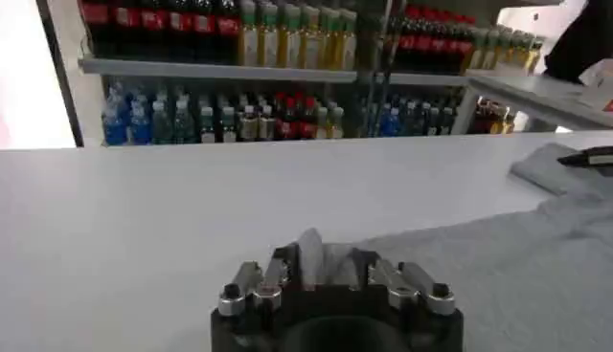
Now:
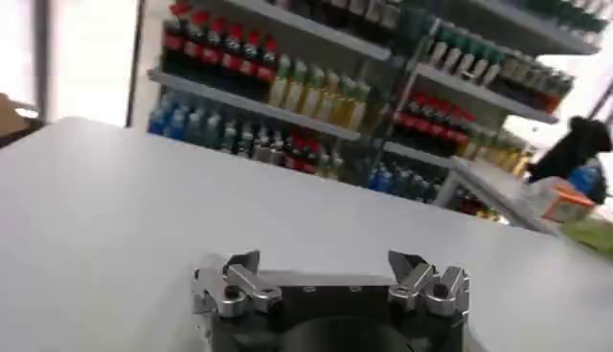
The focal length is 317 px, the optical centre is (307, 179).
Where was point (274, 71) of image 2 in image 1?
[239, 20]
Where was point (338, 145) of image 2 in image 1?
[330, 93]
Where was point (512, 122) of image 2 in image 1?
[508, 15]
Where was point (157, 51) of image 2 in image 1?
[80, 31]
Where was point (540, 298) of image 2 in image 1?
out of view
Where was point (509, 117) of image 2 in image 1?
[502, 10]
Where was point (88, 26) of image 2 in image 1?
out of view
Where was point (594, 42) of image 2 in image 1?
out of view
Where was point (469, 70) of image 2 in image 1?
out of view
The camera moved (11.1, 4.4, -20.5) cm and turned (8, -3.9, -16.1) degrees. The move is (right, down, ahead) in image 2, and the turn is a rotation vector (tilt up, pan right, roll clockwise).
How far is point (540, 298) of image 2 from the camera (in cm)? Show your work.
In image 1: out of view, so can't triangulate
Depth: about 50.8 cm
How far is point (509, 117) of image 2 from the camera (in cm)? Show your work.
In image 1: (502, 10)
Lens distortion: small
With the camera's turn undone = (502, 10) rotated by (-8, 3.9, 16.1) degrees = (556, 118)
Disparity in x = 556 - 509 = 47 px
Pixels from centre = 556 - 307 = 249 px
Depth = (focal length * move right - pixels from centre * move ahead) / disparity = (317 * 11.1 - 249 * (-20.5)) / 47 = (3518.7 - (-5104.5)) / 47 = 8623.2 / 47 = 183.5 cm
